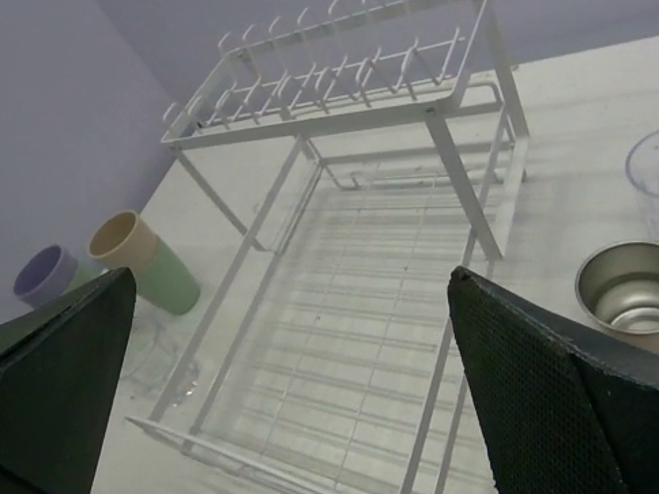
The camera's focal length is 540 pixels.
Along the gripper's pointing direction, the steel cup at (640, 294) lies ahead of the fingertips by 13.3 cm.
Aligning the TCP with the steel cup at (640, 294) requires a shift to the right.
